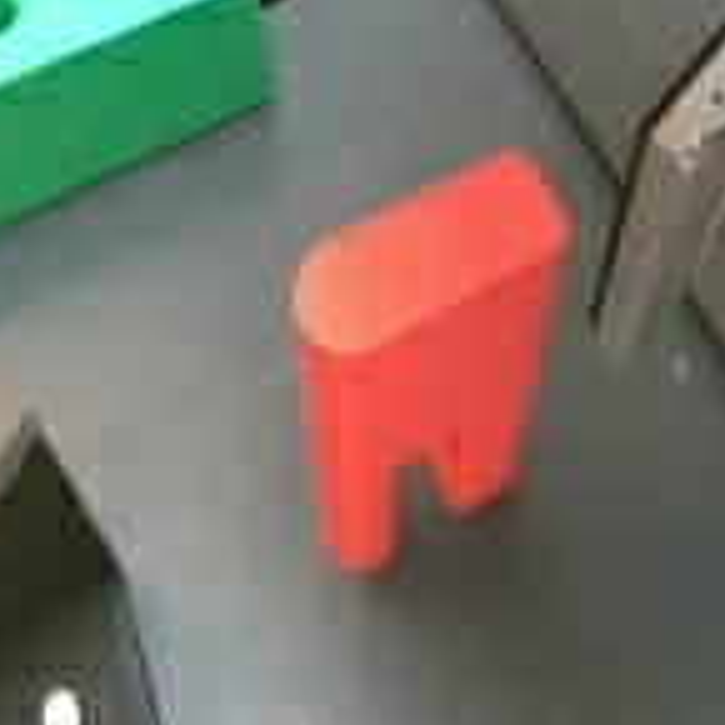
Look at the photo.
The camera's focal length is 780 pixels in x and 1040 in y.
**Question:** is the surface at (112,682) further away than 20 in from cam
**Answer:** no

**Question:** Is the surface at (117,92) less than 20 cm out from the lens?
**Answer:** no

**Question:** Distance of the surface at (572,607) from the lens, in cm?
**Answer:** 24.4 cm

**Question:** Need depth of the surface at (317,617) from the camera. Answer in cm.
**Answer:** 24.6 cm

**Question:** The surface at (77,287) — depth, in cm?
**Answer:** 29.6 cm

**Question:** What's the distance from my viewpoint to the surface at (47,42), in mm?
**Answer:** 276 mm

